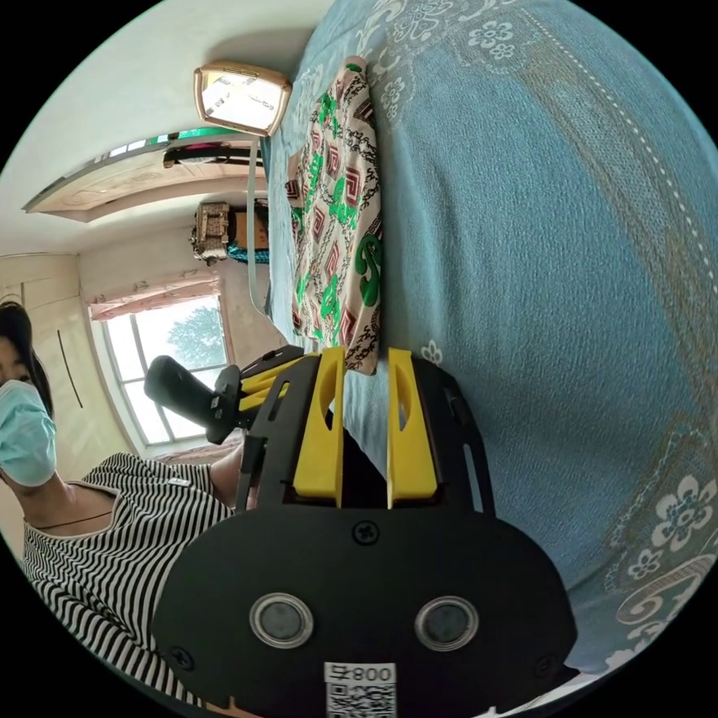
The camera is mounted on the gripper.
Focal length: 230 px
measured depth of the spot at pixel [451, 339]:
5.5 in.
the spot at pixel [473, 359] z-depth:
5.0 in.
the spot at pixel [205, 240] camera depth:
74.5 in.
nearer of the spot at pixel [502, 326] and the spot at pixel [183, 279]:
The spot at pixel [502, 326].
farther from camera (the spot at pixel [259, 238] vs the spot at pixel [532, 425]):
The spot at pixel [259, 238].
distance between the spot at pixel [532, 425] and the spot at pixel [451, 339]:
2.8 in.
